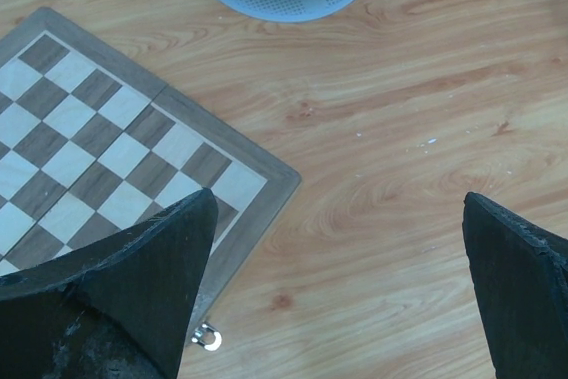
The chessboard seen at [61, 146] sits 297 mm from the gripper's fingertips.
